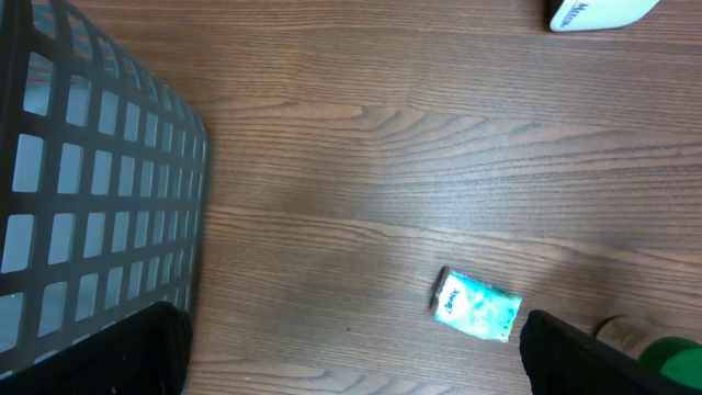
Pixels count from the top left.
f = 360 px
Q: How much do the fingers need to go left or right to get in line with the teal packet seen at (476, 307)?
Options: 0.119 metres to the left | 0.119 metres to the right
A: 0.119 metres to the right
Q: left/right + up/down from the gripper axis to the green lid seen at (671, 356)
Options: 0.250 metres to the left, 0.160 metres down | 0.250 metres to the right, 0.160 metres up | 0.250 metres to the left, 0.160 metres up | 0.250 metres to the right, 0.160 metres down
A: 0.250 metres to the right, 0.160 metres down
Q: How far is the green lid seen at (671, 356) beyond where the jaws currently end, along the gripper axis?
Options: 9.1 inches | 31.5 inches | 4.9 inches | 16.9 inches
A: 4.9 inches
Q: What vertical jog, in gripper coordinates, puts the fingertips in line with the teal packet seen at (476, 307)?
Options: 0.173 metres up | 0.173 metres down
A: 0.173 metres down
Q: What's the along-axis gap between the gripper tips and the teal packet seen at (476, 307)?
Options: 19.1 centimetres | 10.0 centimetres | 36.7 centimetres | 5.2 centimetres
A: 19.1 centimetres
